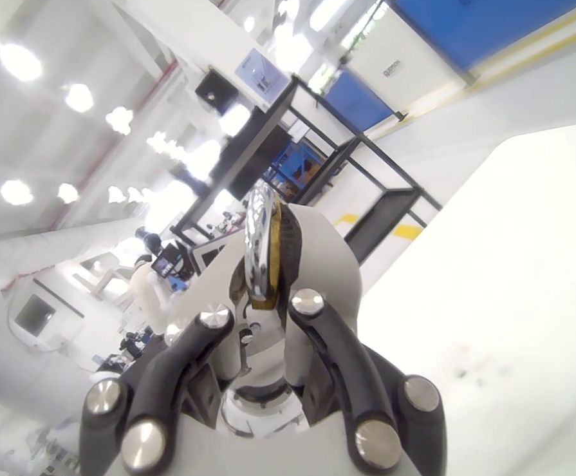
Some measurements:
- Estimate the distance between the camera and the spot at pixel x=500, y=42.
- From the viewpoint of this photo, the spot at pixel x=500, y=42 is 2.19 metres away.
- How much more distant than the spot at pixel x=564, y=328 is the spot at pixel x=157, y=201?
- Depth-wise, the spot at pixel x=157, y=201 exceeds the spot at pixel x=564, y=328 by 5.62 metres.
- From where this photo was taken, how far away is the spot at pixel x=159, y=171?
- The camera depth at the spot at pixel x=159, y=171 is 5.74 metres.
